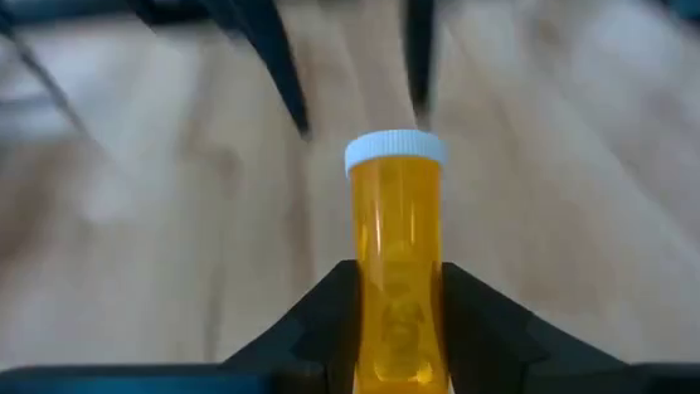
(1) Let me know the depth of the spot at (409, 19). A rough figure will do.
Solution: approx. 0.17 m
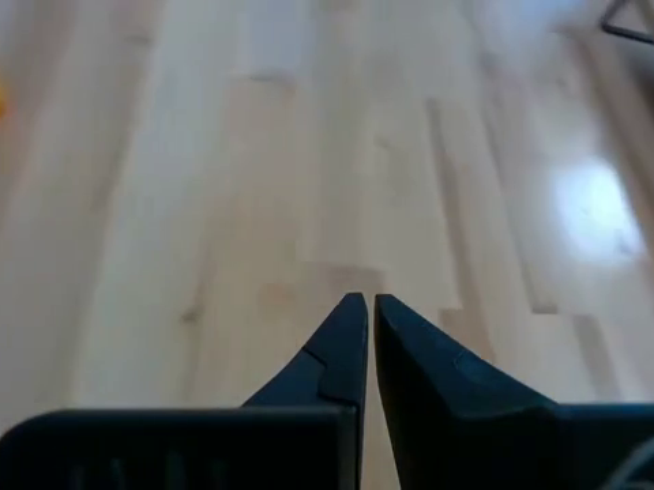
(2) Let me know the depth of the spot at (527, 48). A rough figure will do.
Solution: approx. 0.37 m
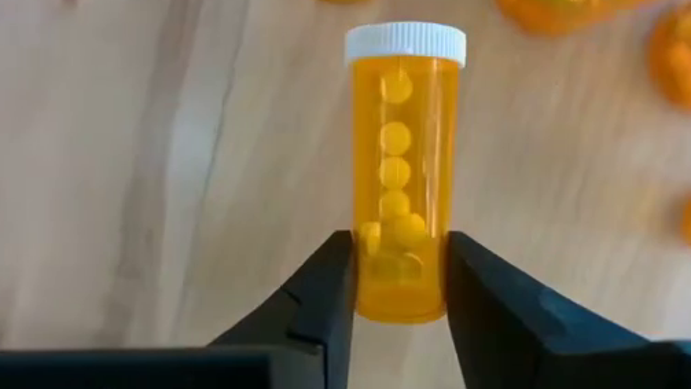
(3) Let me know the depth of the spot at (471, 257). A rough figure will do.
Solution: approx. 0.09 m
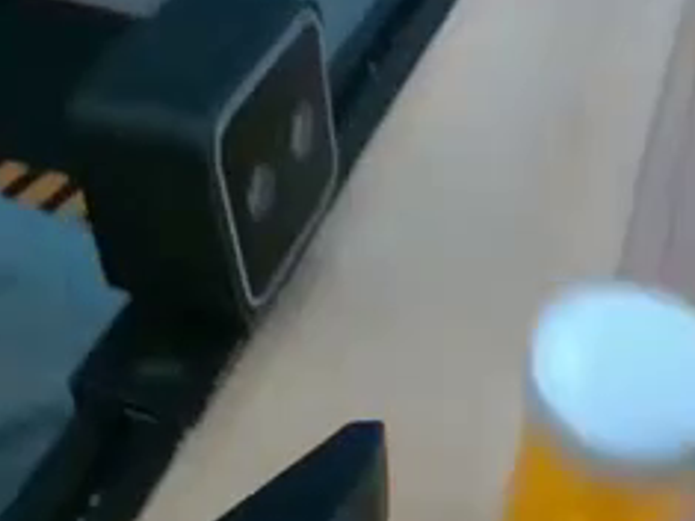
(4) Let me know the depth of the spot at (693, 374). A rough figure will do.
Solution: approx. 0.11 m
